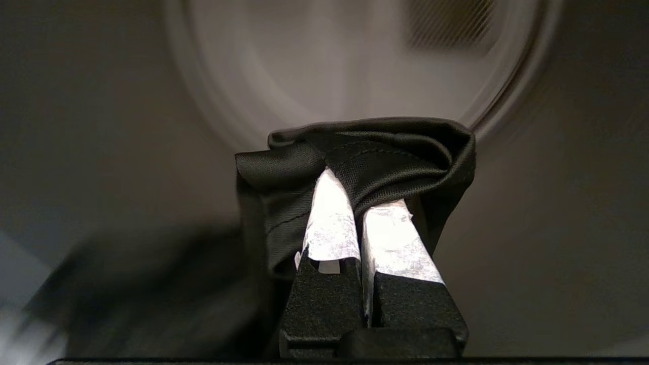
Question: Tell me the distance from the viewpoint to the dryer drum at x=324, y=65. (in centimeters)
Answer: That's 66.1 cm.

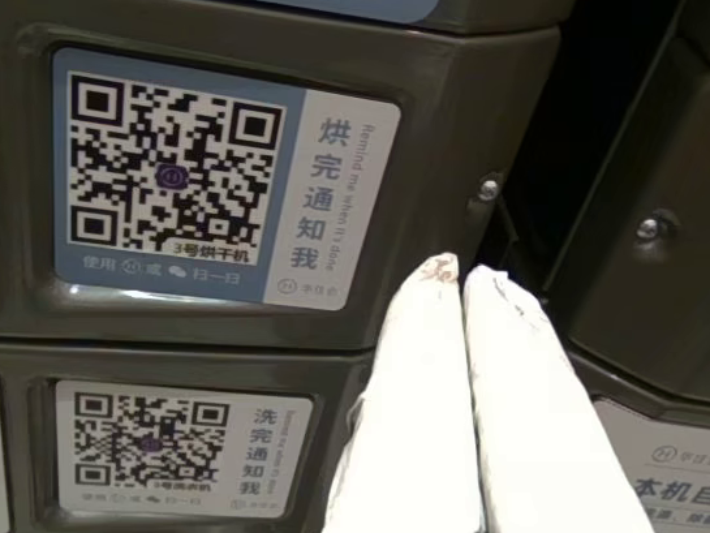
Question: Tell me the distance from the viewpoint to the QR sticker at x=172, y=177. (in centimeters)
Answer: That's 27.1 cm.

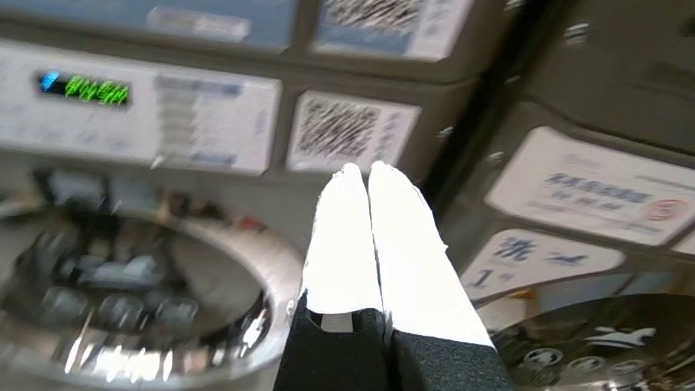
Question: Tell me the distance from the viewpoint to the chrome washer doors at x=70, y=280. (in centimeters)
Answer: That's 62.0 cm.

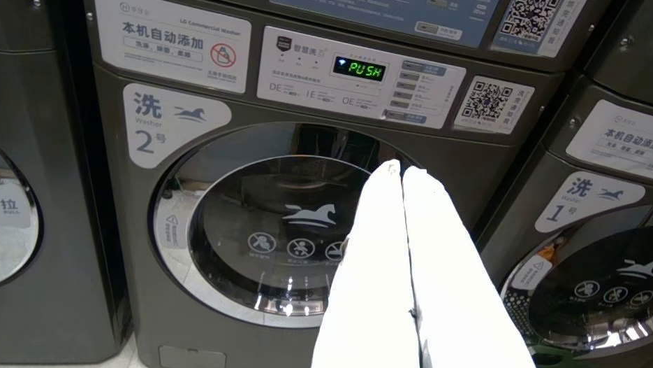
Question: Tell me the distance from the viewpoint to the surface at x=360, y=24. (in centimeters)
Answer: That's 59.9 cm.

